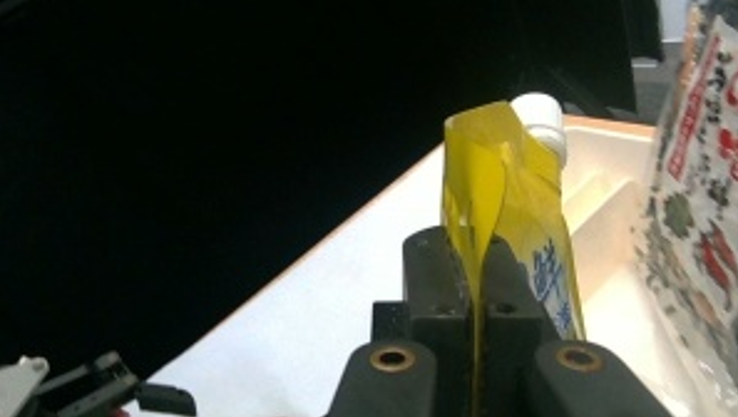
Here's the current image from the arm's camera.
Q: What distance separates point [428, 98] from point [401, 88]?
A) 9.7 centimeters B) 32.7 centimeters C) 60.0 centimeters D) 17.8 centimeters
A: A
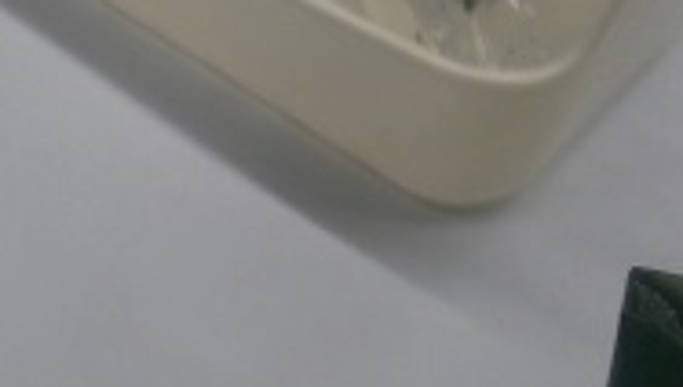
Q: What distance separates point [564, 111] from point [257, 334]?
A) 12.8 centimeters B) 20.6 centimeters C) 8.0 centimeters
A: C
